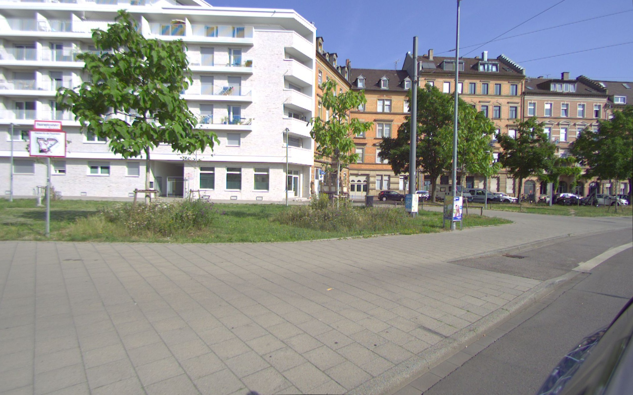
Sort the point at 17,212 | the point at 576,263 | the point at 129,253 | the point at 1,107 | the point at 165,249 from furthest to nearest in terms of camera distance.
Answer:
the point at 1,107 → the point at 17,212 → the point at 576,263 → the point at 165,249 → the point at 129,253

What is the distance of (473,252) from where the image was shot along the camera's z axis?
7.96 m

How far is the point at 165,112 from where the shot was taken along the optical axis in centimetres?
970

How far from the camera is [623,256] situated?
8.21m

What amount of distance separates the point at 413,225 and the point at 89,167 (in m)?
34.1

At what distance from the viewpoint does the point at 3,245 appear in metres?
6.37

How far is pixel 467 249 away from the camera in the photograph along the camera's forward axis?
838 cm

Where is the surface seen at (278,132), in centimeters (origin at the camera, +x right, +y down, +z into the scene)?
(-339, -589, 3277)

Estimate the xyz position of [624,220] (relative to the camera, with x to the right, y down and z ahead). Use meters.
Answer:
(18.33, 1.50, 19.22)

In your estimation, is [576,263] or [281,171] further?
[281,171]

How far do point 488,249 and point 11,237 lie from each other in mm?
11283

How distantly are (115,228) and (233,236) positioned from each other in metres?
2.90

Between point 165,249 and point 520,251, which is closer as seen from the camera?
point 165,249

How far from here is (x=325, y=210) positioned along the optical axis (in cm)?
1222

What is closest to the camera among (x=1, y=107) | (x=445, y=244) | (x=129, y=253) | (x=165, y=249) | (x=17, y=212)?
(x=129, y=253)

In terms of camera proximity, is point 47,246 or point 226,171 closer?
point 47,246

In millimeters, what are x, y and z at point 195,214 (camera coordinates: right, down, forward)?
(-3380, 590, 9513)

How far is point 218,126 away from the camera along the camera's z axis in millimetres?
32023

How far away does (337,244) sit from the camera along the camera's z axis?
7.96m

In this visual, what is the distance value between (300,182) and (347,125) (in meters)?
24.6

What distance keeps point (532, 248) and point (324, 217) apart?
6.36m

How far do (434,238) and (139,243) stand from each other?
7804 millimetres

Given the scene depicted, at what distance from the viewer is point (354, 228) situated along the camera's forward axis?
10184 mm
